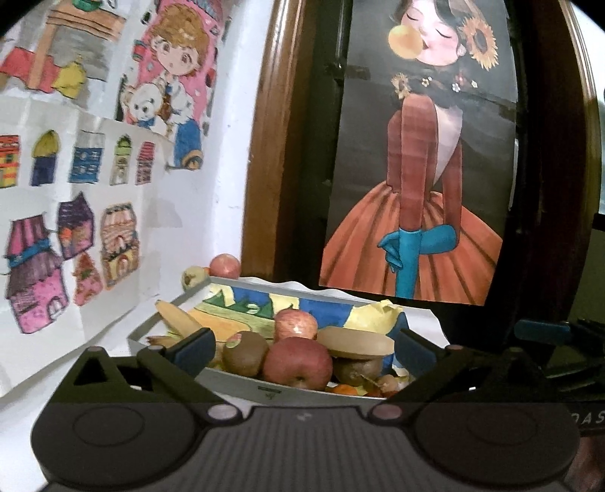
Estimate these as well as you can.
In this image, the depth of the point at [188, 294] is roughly 43.7 cm.
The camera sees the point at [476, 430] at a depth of 4.2 cm.
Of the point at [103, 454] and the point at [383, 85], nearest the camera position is the point at [103, 454].
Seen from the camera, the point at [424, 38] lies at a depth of 61.6 cm.
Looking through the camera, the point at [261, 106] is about 53.7 cm away.
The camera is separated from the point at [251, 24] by 48.1 cm.
